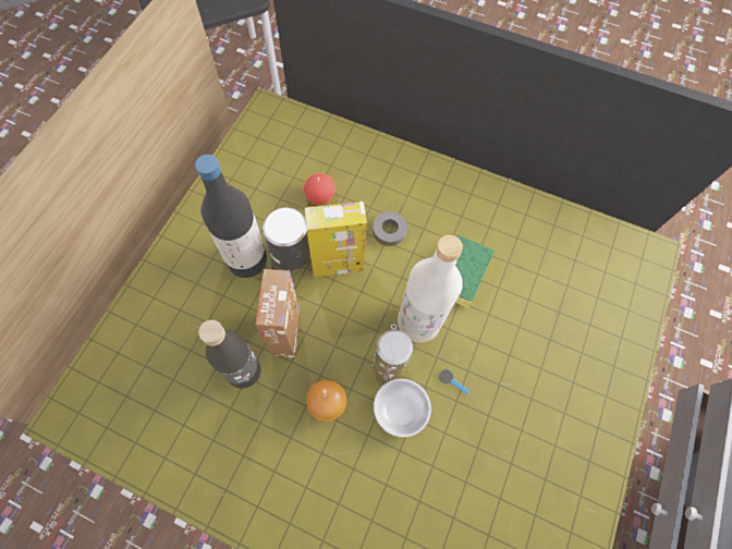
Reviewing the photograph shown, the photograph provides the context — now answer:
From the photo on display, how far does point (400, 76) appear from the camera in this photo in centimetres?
109.6

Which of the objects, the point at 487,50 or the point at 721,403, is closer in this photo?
the point at 487,50

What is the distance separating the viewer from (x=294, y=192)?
1017 mm

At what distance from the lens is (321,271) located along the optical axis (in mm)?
930

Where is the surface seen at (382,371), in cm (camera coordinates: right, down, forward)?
(2.6, 15.5, 81.7)

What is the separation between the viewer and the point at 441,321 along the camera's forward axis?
82.3cm

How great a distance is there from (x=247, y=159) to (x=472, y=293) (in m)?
0.522

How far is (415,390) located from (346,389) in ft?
0.376

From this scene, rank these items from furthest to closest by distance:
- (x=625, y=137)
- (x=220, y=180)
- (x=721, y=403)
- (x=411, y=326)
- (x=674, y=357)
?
(x=674, y=357) > (x=721, y=403) > (x=625, y=137) > (x=411, y=326) > (x=220, y=180)

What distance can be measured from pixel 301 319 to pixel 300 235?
15.6cm

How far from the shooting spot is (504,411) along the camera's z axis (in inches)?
33.98

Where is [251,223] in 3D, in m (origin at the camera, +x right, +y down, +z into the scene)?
(-0.182, -0.080, 0.807)

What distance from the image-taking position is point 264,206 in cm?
100.2

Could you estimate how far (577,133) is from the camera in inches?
40.77

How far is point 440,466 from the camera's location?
0.825m

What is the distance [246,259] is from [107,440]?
369 millimetres

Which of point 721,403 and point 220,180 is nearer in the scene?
point 220,180
